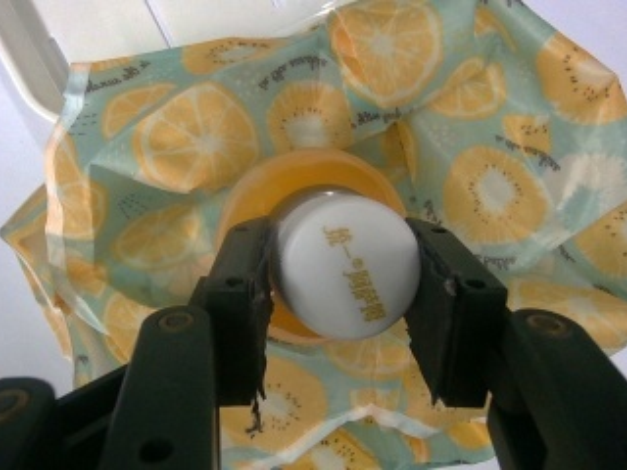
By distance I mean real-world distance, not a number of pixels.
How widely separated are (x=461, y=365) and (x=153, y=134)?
12.5 cm

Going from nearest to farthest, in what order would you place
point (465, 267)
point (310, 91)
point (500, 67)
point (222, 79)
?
point (465, 267) → point (222, 79) → point (310, 91) → point (500, 67)

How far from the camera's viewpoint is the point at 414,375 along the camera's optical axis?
0.616 feet

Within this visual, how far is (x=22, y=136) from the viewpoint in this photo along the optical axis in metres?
0.221

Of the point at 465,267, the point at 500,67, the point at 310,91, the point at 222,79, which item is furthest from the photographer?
the point at 500,67

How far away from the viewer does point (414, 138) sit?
8.31 inches

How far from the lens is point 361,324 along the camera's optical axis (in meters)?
0.092

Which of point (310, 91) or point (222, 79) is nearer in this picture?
point (222, 79)

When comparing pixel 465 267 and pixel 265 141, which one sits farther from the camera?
pixel 265 141

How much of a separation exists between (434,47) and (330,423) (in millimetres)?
171

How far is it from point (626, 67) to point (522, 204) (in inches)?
6.42

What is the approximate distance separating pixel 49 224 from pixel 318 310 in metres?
0.147

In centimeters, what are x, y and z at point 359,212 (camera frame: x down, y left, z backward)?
(-0.5, -1.0, -9.3)

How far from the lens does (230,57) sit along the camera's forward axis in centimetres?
17.4

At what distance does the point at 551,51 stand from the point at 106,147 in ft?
0.609

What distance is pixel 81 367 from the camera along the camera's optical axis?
7.92 inches

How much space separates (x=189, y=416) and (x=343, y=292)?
0.047 metres

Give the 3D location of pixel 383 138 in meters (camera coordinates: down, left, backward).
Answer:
(-0.049, -0.035, -0.215)

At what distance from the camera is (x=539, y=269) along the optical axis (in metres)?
0.198

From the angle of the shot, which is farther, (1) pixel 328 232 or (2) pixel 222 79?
(2) pixel 222 79

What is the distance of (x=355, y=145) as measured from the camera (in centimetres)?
20.8

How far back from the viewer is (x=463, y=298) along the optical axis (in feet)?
0.248

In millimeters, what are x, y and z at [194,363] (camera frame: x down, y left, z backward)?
(18, 17, -60)
